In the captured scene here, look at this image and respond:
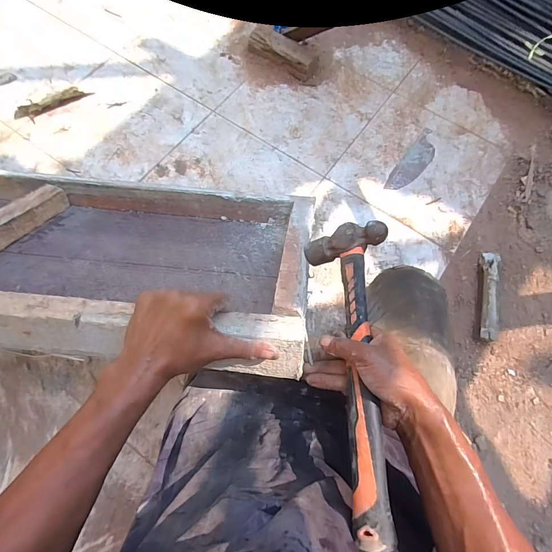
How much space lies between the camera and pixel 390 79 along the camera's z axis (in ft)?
3.373

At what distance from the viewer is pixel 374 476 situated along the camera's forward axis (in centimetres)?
32.2

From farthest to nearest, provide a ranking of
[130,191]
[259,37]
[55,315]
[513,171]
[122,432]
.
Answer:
[259,37] > [513,171] > [130,191] > [55,315] > [122,432]

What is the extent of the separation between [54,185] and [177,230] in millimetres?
284

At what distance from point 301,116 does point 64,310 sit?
852mm

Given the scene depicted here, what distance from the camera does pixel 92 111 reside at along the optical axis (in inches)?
39.18

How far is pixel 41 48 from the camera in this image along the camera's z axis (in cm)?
107.6

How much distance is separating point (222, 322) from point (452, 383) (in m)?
0.336

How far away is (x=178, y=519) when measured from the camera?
0.352 meters

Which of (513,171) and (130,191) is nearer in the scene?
(130,191)

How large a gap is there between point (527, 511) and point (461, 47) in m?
1.218

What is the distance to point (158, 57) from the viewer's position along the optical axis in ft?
3.496

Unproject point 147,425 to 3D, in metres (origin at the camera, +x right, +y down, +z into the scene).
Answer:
(-0.269, 0.314, 0.703)

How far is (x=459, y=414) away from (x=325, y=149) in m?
0.748

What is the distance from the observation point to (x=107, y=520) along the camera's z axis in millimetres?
644

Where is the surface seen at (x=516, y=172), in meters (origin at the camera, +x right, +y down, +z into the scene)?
(0.659, -0.283, 0.912)

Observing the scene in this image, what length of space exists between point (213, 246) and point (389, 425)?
40.7 centimetres

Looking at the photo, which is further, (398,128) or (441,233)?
(398,128)

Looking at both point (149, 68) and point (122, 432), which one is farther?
point (149, 68)

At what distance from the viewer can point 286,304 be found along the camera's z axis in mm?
386

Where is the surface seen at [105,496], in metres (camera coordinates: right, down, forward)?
(-0.335, 0.434, 0.657)

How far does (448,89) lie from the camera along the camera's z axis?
100.7 centimetres

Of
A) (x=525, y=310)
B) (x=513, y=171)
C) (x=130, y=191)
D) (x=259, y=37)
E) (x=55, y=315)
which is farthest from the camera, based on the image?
(x=259, y=37)
